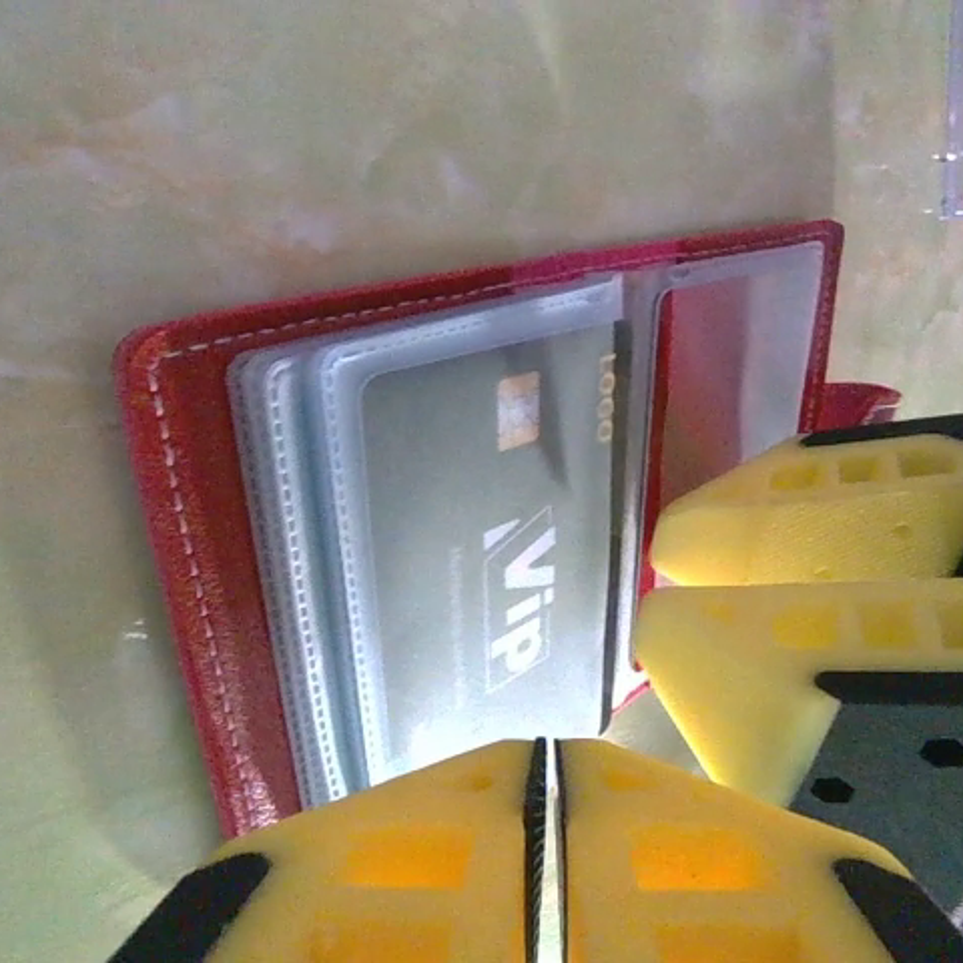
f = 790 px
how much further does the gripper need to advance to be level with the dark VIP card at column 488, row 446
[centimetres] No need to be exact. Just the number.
4

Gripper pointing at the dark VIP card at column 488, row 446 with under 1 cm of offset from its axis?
no

